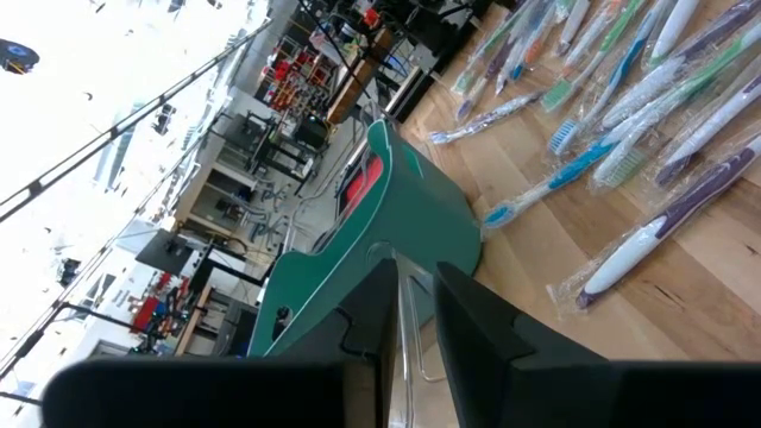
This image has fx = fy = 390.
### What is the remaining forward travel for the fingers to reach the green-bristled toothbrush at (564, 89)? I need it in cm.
27.9 centimeters.

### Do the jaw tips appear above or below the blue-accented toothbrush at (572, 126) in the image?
In the image, the jaw tips are below the blue-accented toothbrush at (572, 126).

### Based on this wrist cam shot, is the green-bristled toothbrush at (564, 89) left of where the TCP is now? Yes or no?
no

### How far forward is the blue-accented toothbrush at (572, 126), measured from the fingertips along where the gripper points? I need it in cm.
Around 22.5 centimeters forward.

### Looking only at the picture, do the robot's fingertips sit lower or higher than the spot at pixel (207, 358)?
The robot's fingertips are higher in the picture.

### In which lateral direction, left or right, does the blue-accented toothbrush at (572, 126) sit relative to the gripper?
That's right.

